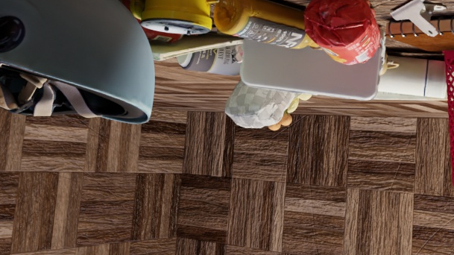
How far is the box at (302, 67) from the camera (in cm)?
98.9
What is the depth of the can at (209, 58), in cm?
115.6
